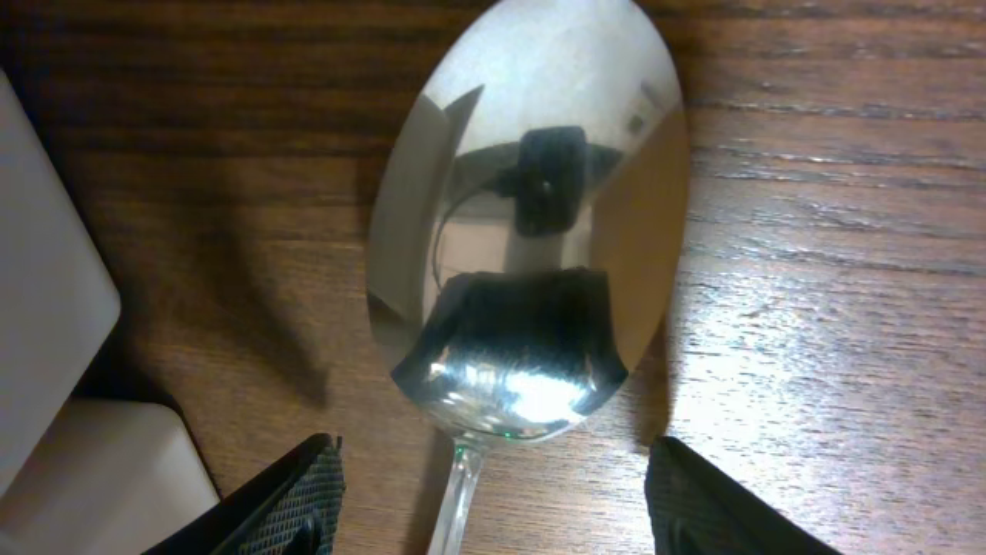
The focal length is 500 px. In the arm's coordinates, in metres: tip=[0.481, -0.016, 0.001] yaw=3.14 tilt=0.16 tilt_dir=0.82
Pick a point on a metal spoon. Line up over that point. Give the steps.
Metal spoon: pixel (529, 225)
Spot straight below the gripper: (491, 428)
Error right in the picture ≈ 0.006 m
Error up in the picture ≈ 0.051 m
Picture right, in the arm's axes = (cos(yaw), sin(yaw)) = (cos(3.14), sin(3.14)) = (-1.000, 0.002)
Picture up, in the arm's axes = (-sin(yaw), cos(yaw)) = (-0.002, -1.000)
Move = error right * picture right + error up * picture up = 0.006 * (-1.000, 0.002) + 0.051 * (-0.002, -1.000) = (-0.006, -0.051) m
New position = tip + move = (0.481, -0.016) + (-0.006, -0.051) = (0.475, -0.067) m
Length of the move = sqrt((-0.006)^2 + (-0.051)^2) = 0.051 m
Lined up before the move (within 0.02 m)? 0.051 >= 0.02, so no
